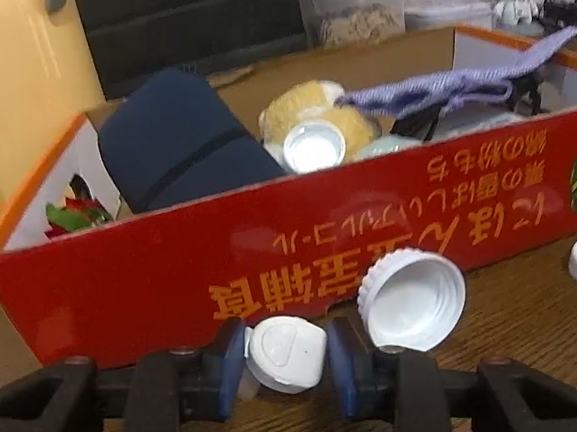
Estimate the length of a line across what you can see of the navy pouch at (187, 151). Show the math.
Real span ≈ 7.0 cm
Edge pixels: (127, 204), (232, 113)
Span in pixels = √((232 − 127)² + (204 − 113)²) = 139 px
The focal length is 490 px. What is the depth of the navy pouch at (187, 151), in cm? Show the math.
Distance from the camera = focal length × real span / span in pixels = 490 × 7.0 / 139 = 24.7 cm
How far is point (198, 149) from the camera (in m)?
0.225
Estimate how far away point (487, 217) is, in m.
0.198
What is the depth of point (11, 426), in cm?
6.3
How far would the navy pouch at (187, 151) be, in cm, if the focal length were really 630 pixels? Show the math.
Distance from the camera = focal length × real span / span in pixels = 630 × 7.0 / 139 = 31.7 cm
